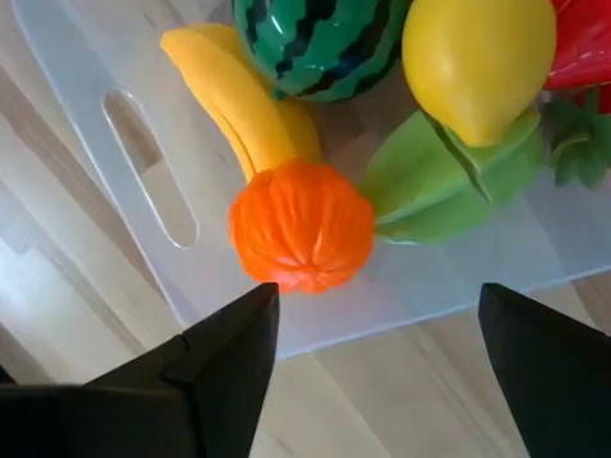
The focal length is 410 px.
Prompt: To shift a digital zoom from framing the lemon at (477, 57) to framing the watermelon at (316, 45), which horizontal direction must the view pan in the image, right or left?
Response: left

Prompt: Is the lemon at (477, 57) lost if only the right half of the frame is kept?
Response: no

